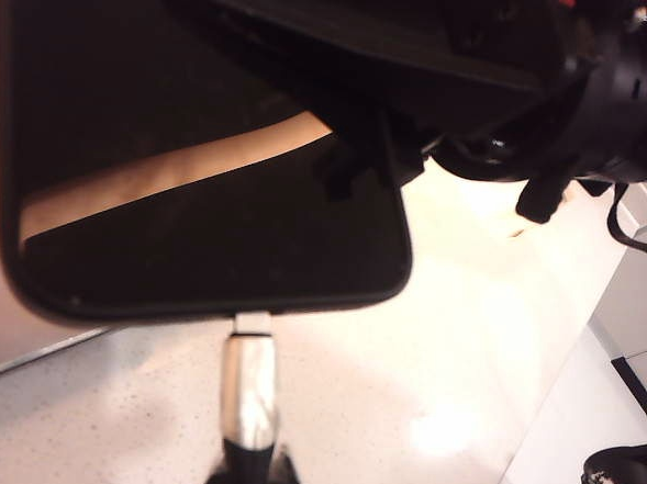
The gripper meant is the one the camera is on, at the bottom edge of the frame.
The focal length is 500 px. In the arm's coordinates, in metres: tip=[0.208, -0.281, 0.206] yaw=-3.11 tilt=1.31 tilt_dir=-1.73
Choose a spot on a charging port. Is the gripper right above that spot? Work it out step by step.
Charging port: pixel (253, 322)
Going straight down, the gripper lands: below the image
Gap right in the image: about -0.012 m
Gap up in the image: about 0.018 m
Image right, in the arm's axes = (cos(yaw), sin(yaw)) = (cos(-3.11), sin(-3.11)) = (-1.000, -0.032)
Image up, in the arm's axes = (-sin(yaw), cos(yaw)) = (0.032, -1.000)
Move = gap right * image right + gap up * image up = -0.012 * (-1.000, -0.032) + 0.018 * (0.032, -1.000) = (0.013, -0.018) m
Goal = tip + move = (0.208, -0.281) + (0.013, -0.018) = (0.221, -0.299) m
Distance to move = sqrt(0.013^2 + (-0.018)^2) = 0.022 m
Lined up (within 0.02 m)? 0.022 >= 0.02, so no
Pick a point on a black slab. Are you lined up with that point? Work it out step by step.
Black slab: pixel (208, 165)
Going straight down, the gripper lands: below the image
Gap right in the image: about -0.031 m
Gap up in the image: about 0.042 m
Image right, in the arm's axes = (cos(yaw), sin(yaw)) = (cos(-3.11), sin(-3.11)) = (-1.000, -0.032)
Image up, in the arm's axes = (-sin(yaw), cos(yaw)) = (0.032, -1.000)
Move = gap right * image right + gap up * image up = -0.031 * (-1.000, -0.032) + 0.042 * (0.032, -1.000) = (0.032, -0.041) m
Goal = tip + move = (0.208, -0.281) + (0.032, -0.041) = (0.240, -0.322) m
Distance to move = sqrt(0.032^2 + (-0.041)^2) = 0.052 m
Lined up (within 0.02 m)? 0.052 >= 0.02, so no
